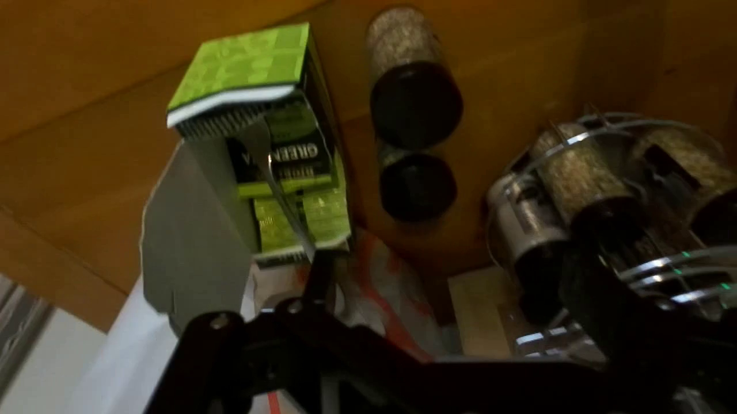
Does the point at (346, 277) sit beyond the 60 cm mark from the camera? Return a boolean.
false
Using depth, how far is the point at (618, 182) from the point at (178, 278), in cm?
Best guess: 24.7 cm.
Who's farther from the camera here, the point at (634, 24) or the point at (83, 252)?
I think the point at (83, 252).
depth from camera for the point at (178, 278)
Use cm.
I'd say 19.2 cm.
